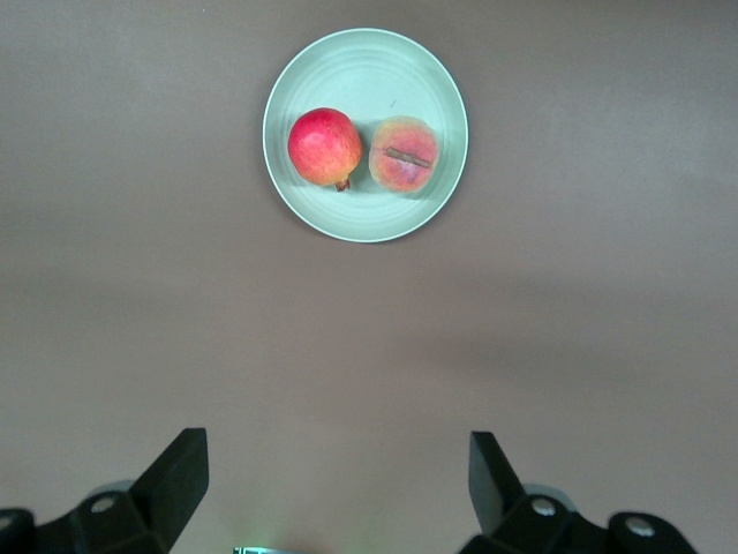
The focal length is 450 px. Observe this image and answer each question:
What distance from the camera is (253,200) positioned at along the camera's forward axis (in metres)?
0.527

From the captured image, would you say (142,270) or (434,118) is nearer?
(434,118)

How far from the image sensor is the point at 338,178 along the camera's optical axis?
18.71 inches

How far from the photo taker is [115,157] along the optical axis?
20.16 inches

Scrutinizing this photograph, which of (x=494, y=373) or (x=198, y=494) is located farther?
(x=494, y=373)

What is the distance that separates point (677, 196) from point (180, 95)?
594 millimetres

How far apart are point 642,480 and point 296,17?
0.747 meters

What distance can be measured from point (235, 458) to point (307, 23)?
1.820 ft

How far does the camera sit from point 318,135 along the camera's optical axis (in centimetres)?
44.4

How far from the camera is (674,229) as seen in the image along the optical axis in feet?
1.778

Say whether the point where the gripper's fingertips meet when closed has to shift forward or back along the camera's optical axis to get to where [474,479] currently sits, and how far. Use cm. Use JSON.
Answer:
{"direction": "back", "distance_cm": 2.2}

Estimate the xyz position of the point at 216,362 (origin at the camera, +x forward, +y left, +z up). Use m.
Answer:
(0.577, 0.202, -0.109)

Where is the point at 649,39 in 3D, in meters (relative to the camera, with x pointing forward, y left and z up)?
(0.491, -0.309, 0.266)

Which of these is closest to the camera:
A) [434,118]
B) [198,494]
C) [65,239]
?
[198,494]

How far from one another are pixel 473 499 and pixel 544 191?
1.506 feet

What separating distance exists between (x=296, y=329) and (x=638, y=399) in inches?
18.30

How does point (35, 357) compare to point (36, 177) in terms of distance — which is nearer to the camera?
point (36, 177)

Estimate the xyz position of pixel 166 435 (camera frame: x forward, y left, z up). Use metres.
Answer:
(0.602, 0.279, -0.213)

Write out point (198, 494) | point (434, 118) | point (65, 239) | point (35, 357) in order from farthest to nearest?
point (35, 357) → point (65, 239) → point (434, 118) → point (198, 494)

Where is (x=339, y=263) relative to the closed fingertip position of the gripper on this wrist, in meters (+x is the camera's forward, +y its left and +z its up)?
(0.383, 0.029, 0.078)

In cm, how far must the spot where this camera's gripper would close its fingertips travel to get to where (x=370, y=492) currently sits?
52.4

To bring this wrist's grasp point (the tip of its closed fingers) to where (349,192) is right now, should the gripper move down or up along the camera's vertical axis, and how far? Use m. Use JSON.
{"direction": "up", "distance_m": 0.161}

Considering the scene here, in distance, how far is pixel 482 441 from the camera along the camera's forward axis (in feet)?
0.449

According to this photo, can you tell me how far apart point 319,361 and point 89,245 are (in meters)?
0.315

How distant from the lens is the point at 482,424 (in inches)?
23.69

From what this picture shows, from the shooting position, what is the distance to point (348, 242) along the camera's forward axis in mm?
541

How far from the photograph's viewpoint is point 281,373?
22.90 inches
